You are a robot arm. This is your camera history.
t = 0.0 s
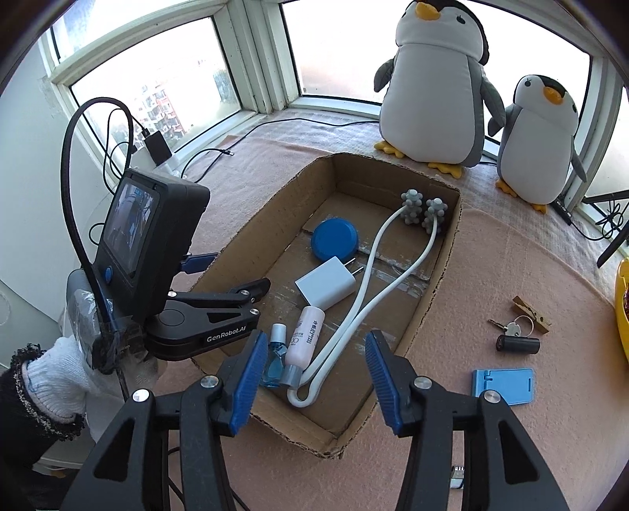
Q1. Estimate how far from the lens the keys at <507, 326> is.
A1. 186 millimetres

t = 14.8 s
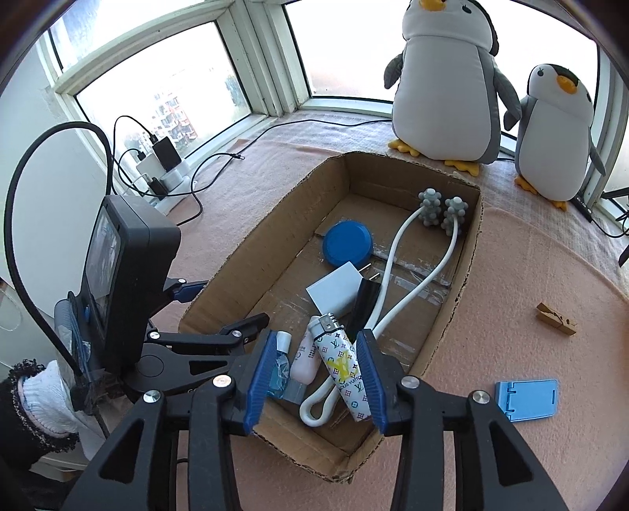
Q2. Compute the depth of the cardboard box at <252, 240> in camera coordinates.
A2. 210 millimetres

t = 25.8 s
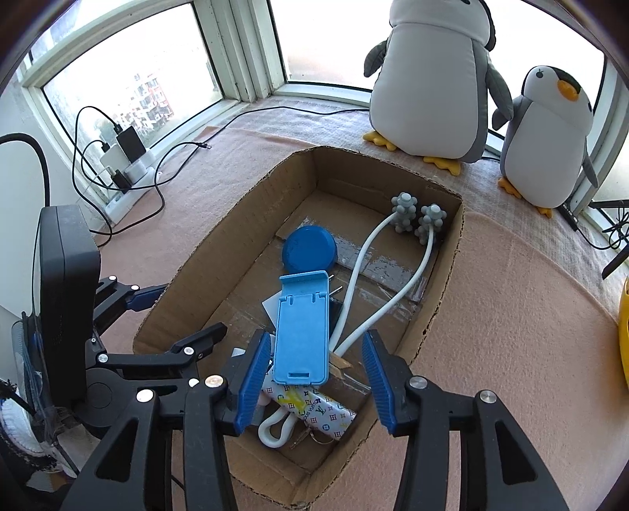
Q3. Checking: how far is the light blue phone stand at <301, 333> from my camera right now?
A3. 155 millimetres

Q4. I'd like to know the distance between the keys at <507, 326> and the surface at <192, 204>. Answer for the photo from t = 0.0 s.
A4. 284 millimetres

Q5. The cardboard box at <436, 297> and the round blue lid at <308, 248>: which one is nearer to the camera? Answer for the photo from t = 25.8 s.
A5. the cardboard box

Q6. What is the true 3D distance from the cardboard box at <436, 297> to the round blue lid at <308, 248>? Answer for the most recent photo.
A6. 115 millimetres

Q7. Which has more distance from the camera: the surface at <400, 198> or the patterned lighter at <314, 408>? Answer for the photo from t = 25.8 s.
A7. the surface at <400, 198>

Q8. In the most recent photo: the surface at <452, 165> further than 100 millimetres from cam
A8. yes

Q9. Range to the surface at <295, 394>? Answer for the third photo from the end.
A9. 176 millimetres

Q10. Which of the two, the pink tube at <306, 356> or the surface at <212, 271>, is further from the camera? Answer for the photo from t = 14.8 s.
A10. the surface at <212, 271>

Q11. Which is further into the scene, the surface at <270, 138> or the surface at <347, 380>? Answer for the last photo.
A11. the surface at <270, 138>

